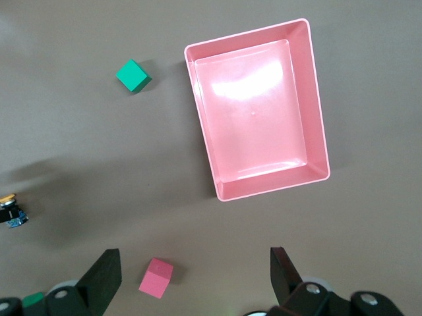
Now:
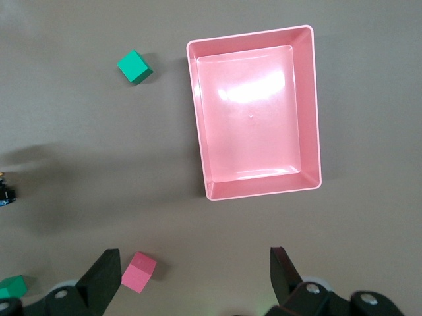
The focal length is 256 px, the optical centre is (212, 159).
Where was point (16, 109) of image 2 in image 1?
[19, 129]
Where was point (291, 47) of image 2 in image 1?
[287, 41]
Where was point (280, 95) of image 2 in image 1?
[280, 90]
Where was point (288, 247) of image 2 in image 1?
[302, 240]
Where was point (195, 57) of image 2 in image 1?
[193, 60]
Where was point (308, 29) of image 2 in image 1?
[304, 22]
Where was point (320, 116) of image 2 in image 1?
[322, 106]
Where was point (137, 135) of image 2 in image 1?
[142, 143]
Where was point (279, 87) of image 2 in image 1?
[278, 81]
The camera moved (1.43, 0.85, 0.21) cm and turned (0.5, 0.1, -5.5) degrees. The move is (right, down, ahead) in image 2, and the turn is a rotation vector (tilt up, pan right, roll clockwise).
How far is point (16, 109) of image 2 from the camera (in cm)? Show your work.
In image 1: (19, 129)
Lens distortion: small
With the camera's turn undone = (19, 129) rotated by (-0.5, -0.1, 5.5) degrees = (22, 113)
Shift in x = 22 - 16 = 6 px, too small to triangulate
Depth by eye ≈ 60.8 cm
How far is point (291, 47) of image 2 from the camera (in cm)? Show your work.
In image 1: (287, 41)
Lens distortion: small
With the camera's turn undone = (287, 41) rotated by (-0.5, -0.1, 5.5) degrees = (297, 51)
Shift in x = 297 - 291 = 6 px, too small to triangulate
Depth by eye ≈ 56.2 cm
